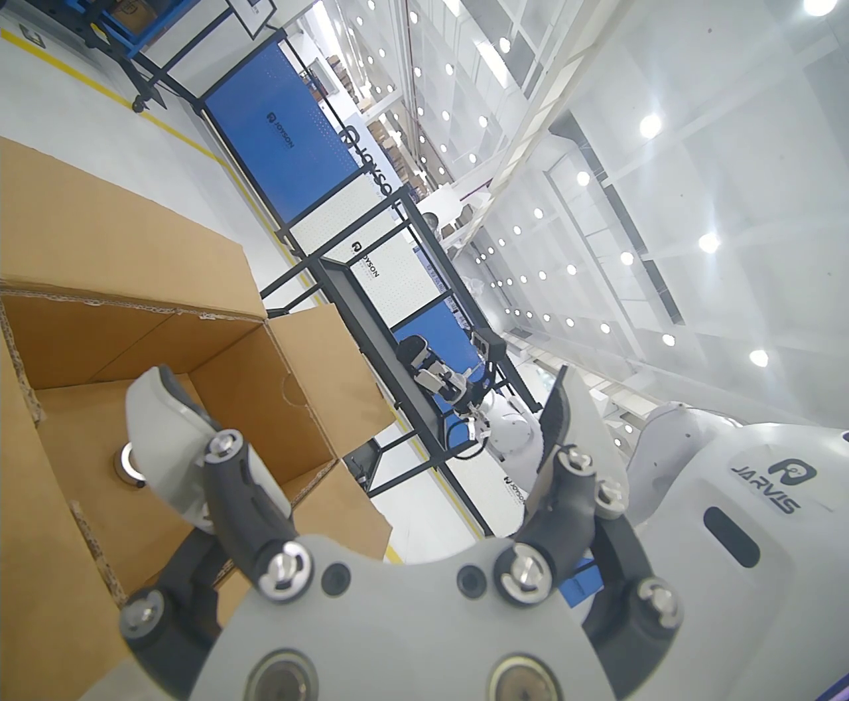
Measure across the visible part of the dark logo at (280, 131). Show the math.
True span ≈ 38.9 cm
Edge pixels: (268, 113), (291, 148)
Span in pixels = sqrt((291 - 268)^2 + (148 - 113)^2) = 42 px
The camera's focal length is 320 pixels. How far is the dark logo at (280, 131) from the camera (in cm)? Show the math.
Distance = focal length * true span / span in pixels = 320 * 38.9 / 42 = 296.4 cm
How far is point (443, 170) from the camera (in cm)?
564.5
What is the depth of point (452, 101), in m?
5.119
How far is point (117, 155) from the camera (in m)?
1.512
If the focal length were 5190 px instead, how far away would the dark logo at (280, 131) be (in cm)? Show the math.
Distance = focal length * true span / span in pixels = 5190 * 38.9 / 42 = 4806.9 cm
